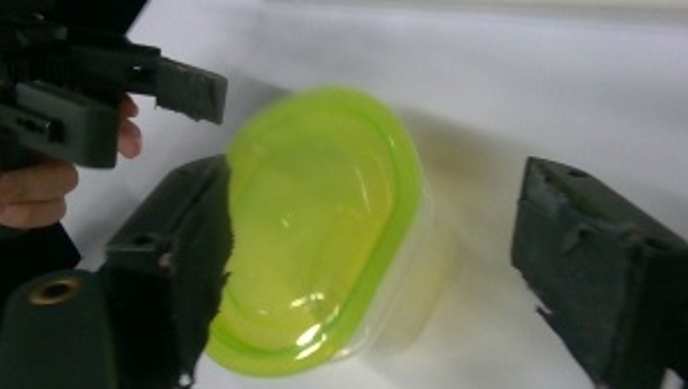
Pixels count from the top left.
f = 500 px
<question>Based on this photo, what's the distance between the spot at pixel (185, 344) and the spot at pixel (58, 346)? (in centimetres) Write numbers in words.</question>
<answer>Two centimetres</answer>
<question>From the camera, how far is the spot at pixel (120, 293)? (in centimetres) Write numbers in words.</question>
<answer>Seven centimetres</answer>
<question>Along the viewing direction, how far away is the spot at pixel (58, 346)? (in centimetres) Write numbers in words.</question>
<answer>Six centimetres</answer>
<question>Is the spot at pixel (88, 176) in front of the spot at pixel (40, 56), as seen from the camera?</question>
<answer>No</answer>
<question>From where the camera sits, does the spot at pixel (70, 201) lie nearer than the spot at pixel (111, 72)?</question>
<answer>No</answer>
